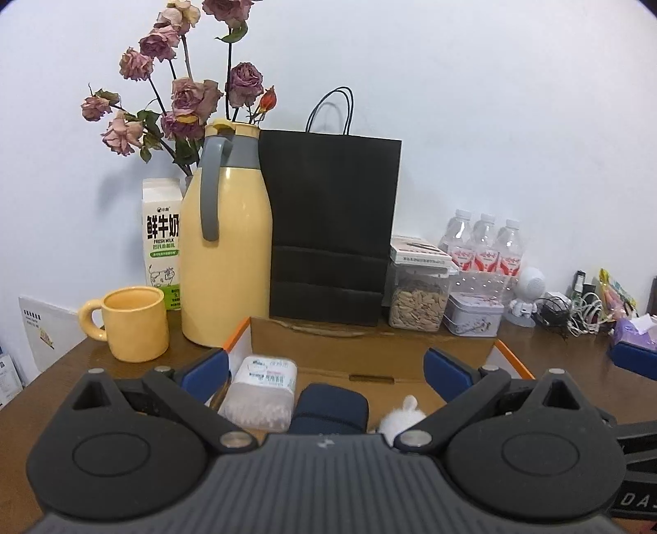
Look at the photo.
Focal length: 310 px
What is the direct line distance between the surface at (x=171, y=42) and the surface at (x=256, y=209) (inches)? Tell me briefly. About 11.7 in apart.
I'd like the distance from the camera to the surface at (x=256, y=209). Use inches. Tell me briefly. 15.4 in, roughly.
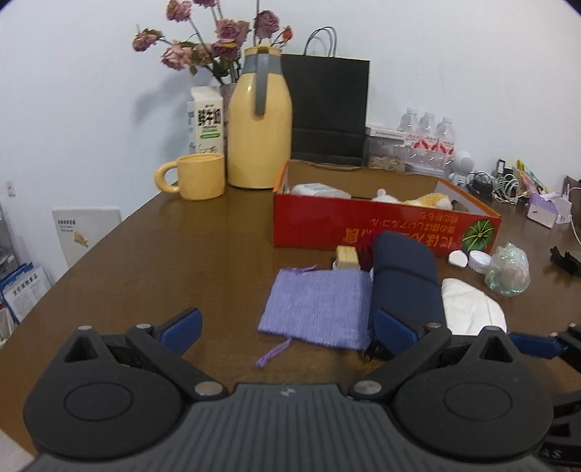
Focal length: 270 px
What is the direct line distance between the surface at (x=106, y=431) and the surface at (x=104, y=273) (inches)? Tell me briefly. About 11.5 in apart.
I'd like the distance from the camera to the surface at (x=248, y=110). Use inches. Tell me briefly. 19.0 in, roughly.
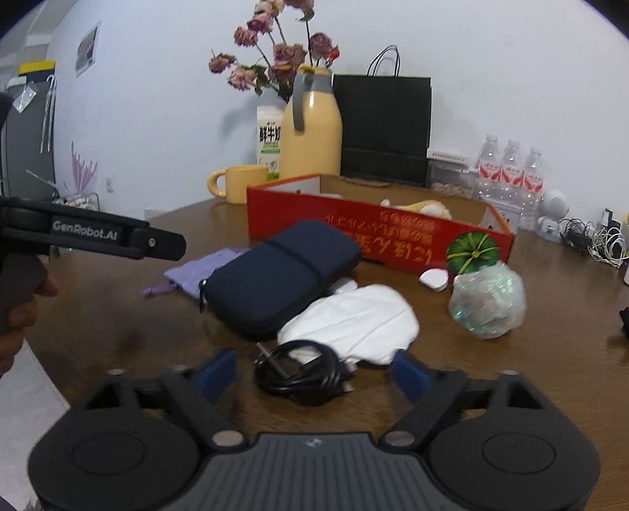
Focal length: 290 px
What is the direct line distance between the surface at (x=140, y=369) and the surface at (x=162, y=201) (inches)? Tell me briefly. About 48.4 in apart.
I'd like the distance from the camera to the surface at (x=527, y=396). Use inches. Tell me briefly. 2.7 in, roughly.
